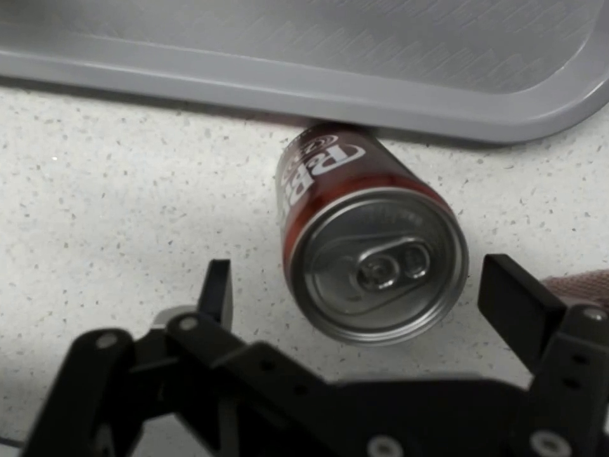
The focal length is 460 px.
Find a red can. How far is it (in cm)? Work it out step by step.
Location: (373, 238)
Edge pixels: (282, 240), (459, 224)
Apparent span = √((459 - 282)² + (240 - 224)²) = 178 px
Physical span ≈ 5.2 cm
Distance from the camera = focal length × physical span / apparent span = 460 × 5.2 / 178 = 13.4 cm
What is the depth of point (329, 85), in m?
0.210
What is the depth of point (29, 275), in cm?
25.4
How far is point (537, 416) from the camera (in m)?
0.074
